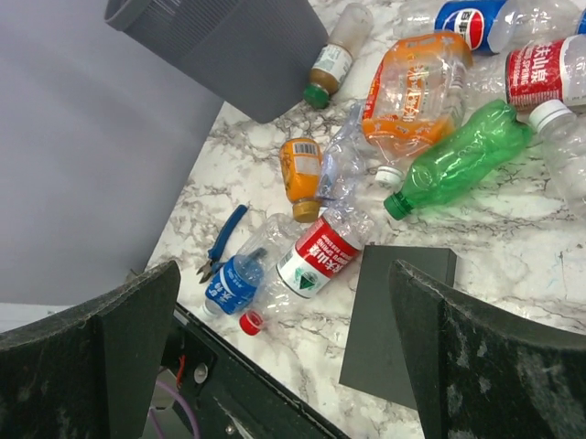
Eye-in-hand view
* **viewer distance to the spot at pixel x=302, y=179:** 49.9 centimetres
* **farther one between the spot at pixel x=187, y=98 and the spot at pixel x=233, y=222:** The spot at pixel x=187, y=98
* **closest between the spot at pixel x=301, y=381 and the spot at pixel x=47, y=320:** The spot at pixel x=47, y=320
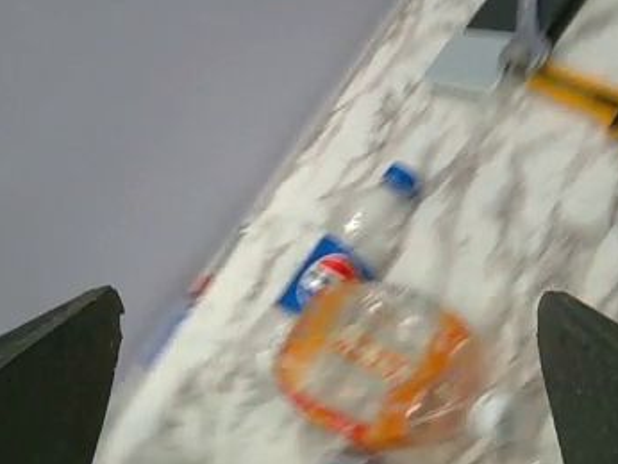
* **viewer distance to the spot at pixel x=515, y=172:** 59.0 centimetres
* **farther one between the spot at pixel x=540, y=373 and the spot at pixel x=501, y=197:** The spot at pixel x=501, y=197
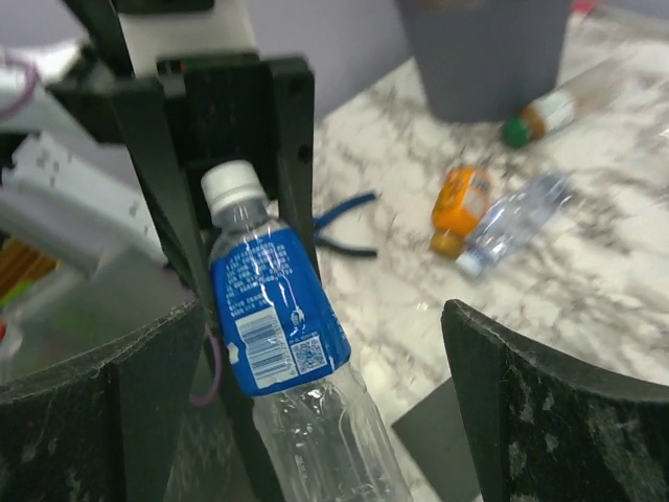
* **viewer distance to the spot at pixel x=302, y=118:** 20.5 centimetres
* **farther one between the spot at pixel x=144, y=405 and the spot at pixel x=353, y=290:** The spot at pixel x=353, y=290
